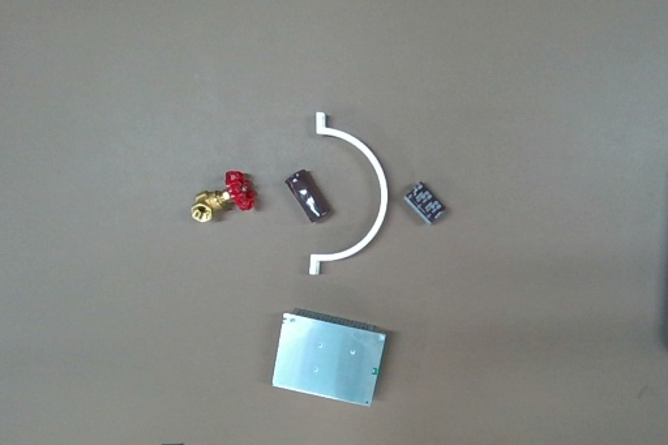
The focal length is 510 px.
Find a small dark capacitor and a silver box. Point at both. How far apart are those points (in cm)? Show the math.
Small dark capacitor: at (303, 187), depth ≈ 61.8 cm
Silver box: at (329, 356), depth ≈ 63.7 cm
Difference in the image plane ≈ 21.2 cm
Depth difference = 63.7 − 61.8 = 1.9 cm
Total distance = √(difference in the image plane² + depth difference²) = √(21.2² + 1.9²) = 21.3 cm
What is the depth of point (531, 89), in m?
0.61
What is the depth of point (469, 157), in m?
0.62
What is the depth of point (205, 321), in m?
0.68
